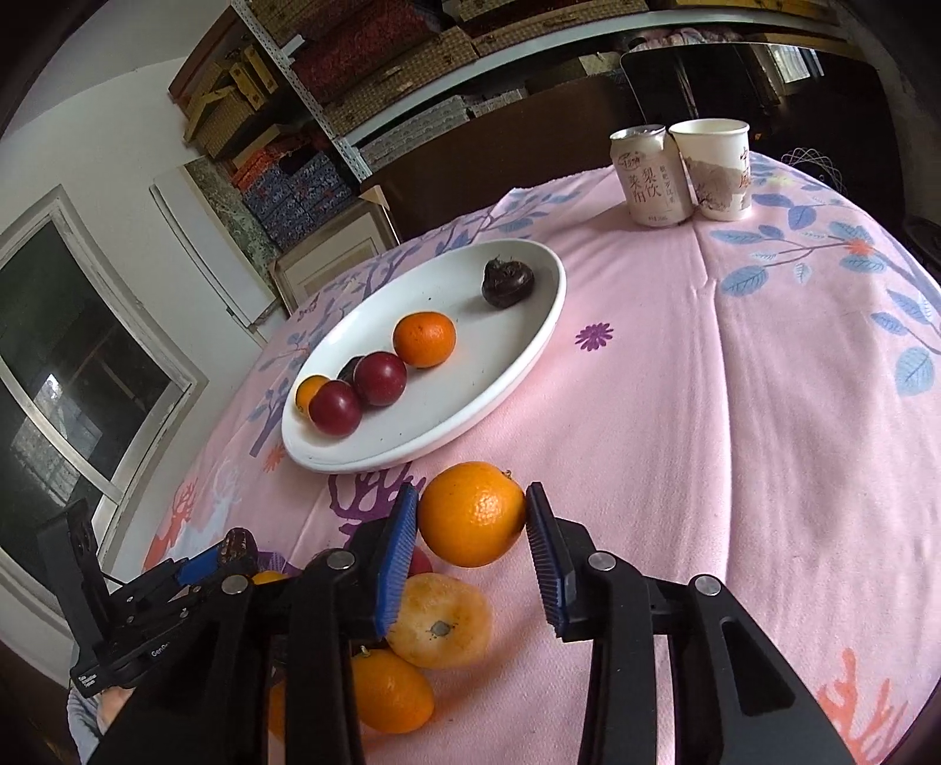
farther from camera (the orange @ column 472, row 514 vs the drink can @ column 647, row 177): the drink can
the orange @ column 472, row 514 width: 35 mm
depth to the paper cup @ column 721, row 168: 192 mm
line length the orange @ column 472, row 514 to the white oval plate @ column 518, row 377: 99 mm
